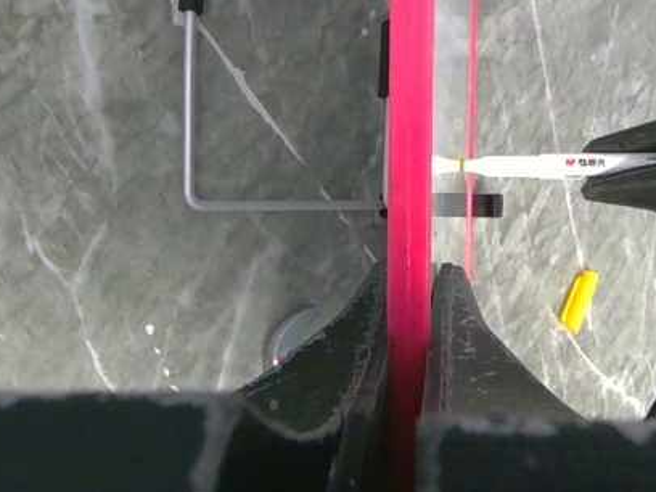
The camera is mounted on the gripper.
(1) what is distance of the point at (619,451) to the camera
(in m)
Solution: 0.032
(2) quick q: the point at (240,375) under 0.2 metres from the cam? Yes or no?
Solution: No.
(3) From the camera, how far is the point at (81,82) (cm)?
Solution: 28.9
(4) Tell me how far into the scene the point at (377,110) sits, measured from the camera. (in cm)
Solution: 35.6
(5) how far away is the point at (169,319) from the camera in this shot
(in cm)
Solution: 31.8
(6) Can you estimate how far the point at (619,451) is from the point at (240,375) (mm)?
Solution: 314
